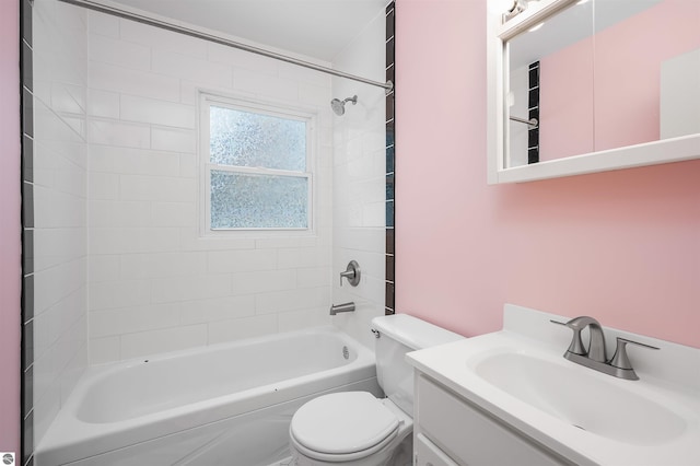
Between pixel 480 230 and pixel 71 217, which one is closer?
pixel 480 230

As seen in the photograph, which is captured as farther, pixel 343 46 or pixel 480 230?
pixel 343 46

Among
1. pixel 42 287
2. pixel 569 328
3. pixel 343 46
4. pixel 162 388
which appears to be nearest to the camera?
pixel 569 328

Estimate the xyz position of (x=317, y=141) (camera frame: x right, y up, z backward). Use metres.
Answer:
(-0.26, 0.72, -2.49)

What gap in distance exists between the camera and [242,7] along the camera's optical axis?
1.86m

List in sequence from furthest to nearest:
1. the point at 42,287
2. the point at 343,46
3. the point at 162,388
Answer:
the point at 343,46
the point at 162,388
the point at 42,287

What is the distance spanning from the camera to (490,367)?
96cm

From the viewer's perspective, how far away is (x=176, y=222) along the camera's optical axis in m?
2.03

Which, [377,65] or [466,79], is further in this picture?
[377,65]

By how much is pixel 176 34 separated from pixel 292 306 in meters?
1.97

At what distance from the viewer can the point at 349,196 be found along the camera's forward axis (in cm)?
229

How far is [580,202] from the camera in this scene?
3.18 feet

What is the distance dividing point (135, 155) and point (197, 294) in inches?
37.2

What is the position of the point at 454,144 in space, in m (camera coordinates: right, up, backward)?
(0.47, 0.40, -1.41)

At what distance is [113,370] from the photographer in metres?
1.80

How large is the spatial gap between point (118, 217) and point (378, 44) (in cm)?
190

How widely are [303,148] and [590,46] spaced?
1923mm

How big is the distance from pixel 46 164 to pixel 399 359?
166cm

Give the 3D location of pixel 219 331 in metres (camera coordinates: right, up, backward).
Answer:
(-0.90, -0.68, -2.16)

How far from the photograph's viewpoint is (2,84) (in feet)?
3.19

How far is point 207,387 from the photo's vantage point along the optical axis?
2.04 m

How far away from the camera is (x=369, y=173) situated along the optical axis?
2061 mm

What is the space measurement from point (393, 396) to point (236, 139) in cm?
194
